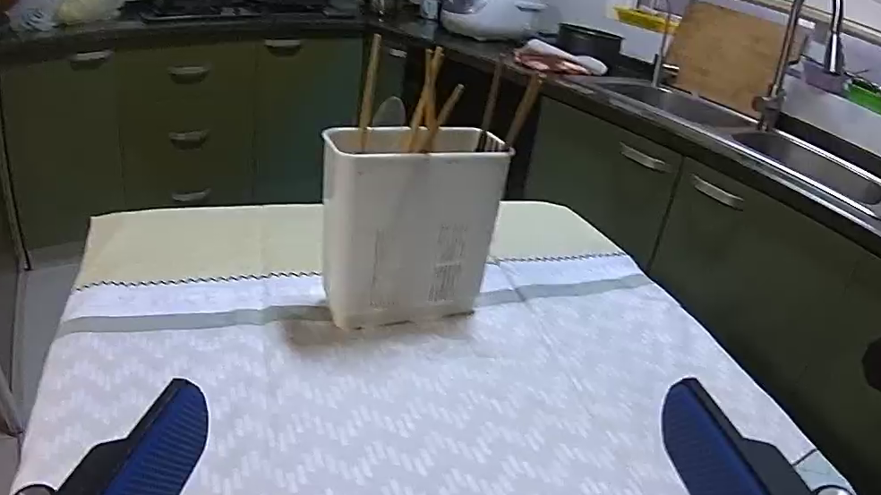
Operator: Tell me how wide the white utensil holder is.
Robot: 13.9 centimeters
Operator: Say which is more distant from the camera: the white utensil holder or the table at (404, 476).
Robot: The white utensil holder
